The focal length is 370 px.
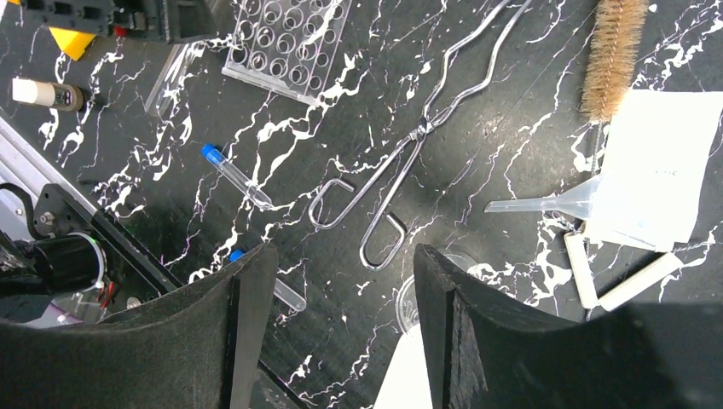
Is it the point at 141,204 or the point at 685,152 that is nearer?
the point at 685,152

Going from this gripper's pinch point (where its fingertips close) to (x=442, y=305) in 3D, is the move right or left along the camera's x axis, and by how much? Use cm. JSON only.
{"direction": "right", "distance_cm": 2.9}

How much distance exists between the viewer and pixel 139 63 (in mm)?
363

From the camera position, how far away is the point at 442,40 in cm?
27.5

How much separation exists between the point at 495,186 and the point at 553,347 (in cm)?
24.4

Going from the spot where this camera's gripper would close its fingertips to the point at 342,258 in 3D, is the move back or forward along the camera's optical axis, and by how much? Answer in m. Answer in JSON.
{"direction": "forward", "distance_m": 0.171}

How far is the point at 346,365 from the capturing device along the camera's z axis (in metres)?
0.331

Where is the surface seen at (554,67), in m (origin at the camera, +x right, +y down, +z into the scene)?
(0.134, -0.098, 0.255)

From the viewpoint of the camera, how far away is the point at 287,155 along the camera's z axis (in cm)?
32.5

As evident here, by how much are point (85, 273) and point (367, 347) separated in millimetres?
297

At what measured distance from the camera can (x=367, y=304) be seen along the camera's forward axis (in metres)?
0.319

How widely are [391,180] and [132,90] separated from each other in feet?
0.926

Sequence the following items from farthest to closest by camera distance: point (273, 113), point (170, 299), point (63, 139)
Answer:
point (63, 139) > point (273, 113) > point (170, 299)

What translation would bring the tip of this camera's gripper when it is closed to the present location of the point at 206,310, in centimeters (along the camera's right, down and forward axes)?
(-2.7, 0.5, -6.6)

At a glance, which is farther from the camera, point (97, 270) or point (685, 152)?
point (97, 270)

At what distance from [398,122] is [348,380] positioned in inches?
9.10

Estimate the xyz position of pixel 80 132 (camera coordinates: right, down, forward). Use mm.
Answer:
(-308, -83, 400)

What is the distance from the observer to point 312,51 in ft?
0.997

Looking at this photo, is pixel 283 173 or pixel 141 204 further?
pixel 141 204

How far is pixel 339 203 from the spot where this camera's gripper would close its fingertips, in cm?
16.8

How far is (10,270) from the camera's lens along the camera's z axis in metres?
0.304

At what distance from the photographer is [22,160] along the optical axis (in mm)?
435

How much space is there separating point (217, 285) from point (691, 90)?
29.8 centimetres

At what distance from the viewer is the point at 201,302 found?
0.280 ft

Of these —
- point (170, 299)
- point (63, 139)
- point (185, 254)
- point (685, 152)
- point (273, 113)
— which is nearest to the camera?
point (170, 299)

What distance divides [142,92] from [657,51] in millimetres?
431

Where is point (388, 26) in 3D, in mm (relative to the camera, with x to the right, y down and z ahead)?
(20, -141, 286)
